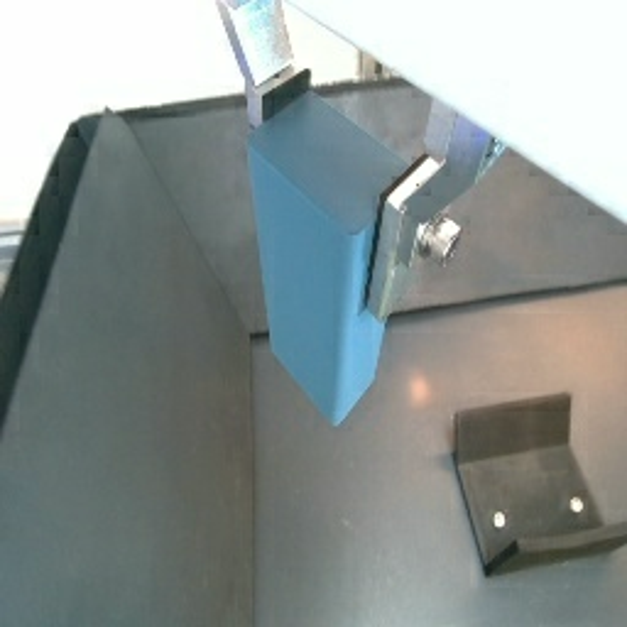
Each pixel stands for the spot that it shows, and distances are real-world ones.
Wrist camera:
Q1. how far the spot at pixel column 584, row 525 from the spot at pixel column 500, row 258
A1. ~230 mm.

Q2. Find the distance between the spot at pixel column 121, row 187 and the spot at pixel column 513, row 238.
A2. ~444 mm.

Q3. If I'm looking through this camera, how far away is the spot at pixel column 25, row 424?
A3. ~245 mm.

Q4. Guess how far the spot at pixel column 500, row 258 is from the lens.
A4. ~466 mm.

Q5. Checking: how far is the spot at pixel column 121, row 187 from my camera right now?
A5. ~381 mm.

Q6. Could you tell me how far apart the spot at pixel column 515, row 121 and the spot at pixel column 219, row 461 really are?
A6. ~335 mm.

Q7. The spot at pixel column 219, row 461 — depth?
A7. ~354 mm.

